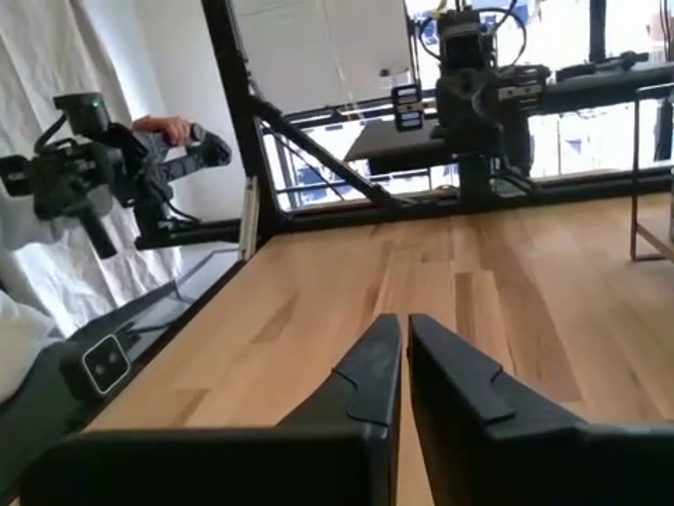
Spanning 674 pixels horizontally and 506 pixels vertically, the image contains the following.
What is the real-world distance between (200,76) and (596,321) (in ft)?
8.703

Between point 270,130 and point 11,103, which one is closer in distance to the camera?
point 270,130

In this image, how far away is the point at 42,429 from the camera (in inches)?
16.30

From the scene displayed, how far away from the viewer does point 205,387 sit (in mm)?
424

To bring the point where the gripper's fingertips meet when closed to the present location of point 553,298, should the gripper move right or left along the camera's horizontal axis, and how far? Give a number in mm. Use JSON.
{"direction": "right", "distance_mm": 201}

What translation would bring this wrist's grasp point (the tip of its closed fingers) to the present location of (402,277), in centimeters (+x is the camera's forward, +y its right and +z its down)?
(44.9, 6.4, 1.1)

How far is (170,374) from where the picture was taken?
454 millimetres

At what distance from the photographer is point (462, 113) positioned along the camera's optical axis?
20.54 inches

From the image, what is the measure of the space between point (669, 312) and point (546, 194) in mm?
347

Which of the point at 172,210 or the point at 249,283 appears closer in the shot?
the point at 249,283

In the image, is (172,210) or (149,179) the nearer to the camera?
(149,179)

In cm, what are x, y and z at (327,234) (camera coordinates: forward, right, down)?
(77.6, -1.4, -3.2)

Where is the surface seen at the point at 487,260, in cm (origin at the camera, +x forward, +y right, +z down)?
(55.6, 18.8, 1.0)

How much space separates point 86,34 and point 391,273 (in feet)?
7.427

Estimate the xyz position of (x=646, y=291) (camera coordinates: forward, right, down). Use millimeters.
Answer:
(423, 302, 38)

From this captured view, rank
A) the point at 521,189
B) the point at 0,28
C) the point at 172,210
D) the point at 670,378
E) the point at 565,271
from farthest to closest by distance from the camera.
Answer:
the point at 0,28
the point at 172,210
the point at 521,189
the point at 565,271
the point at 670,378

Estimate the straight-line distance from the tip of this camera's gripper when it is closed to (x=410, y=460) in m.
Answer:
0.226

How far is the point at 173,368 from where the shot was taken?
18.25 inches

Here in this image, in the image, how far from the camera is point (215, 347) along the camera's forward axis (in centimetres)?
48.7

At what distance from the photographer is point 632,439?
0.111 feet

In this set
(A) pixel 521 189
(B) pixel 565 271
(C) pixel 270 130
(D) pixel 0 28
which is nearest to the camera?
(B) pixel 565 271

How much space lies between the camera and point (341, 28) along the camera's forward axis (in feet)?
9.240

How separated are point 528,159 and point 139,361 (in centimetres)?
60.5

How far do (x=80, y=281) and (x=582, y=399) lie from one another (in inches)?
84.33

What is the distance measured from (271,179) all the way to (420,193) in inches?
10.09

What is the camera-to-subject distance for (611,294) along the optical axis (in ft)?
1.412

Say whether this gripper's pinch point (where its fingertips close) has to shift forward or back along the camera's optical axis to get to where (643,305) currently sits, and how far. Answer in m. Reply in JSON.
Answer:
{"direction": "forward", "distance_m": 0.294}
